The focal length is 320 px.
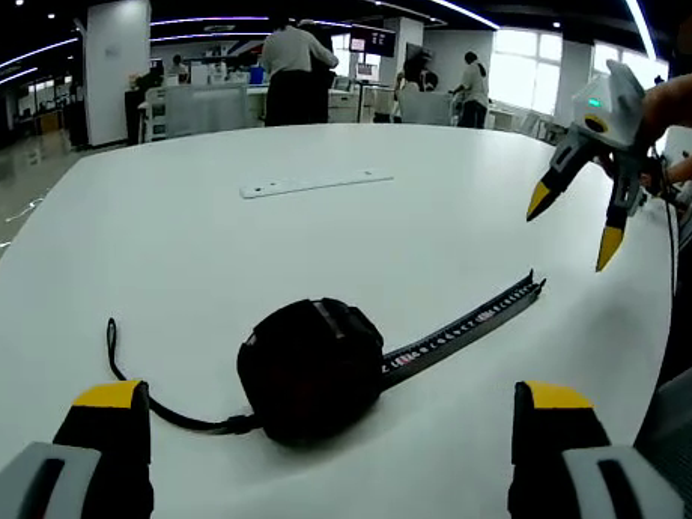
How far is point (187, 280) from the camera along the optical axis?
30.2cm

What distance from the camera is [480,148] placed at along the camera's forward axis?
1.054 metres

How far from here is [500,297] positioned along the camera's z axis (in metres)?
0.299

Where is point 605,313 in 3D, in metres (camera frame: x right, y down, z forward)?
(0.323, 0.073, 0.293)

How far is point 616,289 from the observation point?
337mm

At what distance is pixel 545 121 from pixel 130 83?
7269 millimetres

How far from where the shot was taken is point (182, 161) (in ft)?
2.161

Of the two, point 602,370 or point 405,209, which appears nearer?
point 602,370

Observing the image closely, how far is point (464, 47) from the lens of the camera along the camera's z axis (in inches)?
213.63

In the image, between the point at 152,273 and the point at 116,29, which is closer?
the point at 152,273

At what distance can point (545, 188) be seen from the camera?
11.80 inches

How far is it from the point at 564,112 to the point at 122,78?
7.715m

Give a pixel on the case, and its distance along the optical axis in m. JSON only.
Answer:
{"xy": [310, 369], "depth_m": 0.148}

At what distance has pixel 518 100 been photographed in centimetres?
498.0

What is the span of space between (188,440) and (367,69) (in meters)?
4.100

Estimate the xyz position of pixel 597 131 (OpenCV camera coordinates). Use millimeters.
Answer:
(245, -120, 215)

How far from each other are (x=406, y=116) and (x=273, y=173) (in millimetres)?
1185

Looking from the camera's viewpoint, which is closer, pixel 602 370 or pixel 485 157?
pixel 602 370
